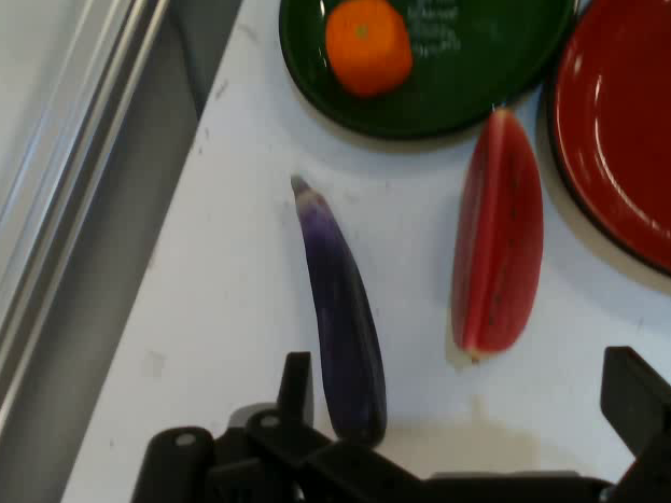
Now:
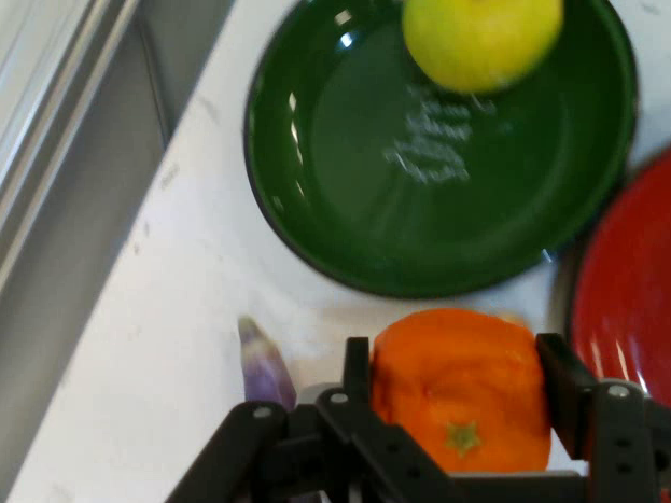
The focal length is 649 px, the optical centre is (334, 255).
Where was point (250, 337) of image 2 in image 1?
[303, 189]
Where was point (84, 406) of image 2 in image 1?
[169, 280]
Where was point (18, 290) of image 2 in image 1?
[91, 239]
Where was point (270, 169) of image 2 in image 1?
[303, 62]
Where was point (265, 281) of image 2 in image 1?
[307, 156]
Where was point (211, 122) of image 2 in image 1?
[250, 43]
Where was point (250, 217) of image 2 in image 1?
[289, 109]
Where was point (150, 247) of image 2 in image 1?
[210, 147]
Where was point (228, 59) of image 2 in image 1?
out of view
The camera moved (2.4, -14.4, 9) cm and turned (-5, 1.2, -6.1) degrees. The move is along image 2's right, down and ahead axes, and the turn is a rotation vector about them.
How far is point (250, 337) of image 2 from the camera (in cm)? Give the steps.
Match in image 1: (303, 189)
Lens distortion: small
Without the rotation = (303, 189) rotated by (5, -1.2, 6.1) degrees = (299, 127)
Disparity in y = 127 - 337 = -210 px
Pixels from centre = 127 - 255 = -128 px
Depth = (focal length * move down - pixels from centre * move ahead) / disparity = (649 * (-14.4) - (-128) * 9) / (-210) = (-9345.6 - (-1152)) / (-210) = -8193.6 / (-210) = 39.0 cm
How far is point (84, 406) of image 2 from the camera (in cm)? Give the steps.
Match in image 1: (169, 280)
Lens distortion: small
Without the rotation = (169, 280) rotated by (5, -1.2, 6.1) degrees = (155, 205)
Disparity in y = 205 - 406 = -201 px
Pixels from centre = 205 - 255 = -50 px
Depth = (focal length * move down - pixels from centre * move ahead) / disparity = (649 * (-14.4) - (-50) * 9) / (-201) = (-9345.6 - (-450)) / (-201) = -8895.6 / (-201) = 44.3 cm
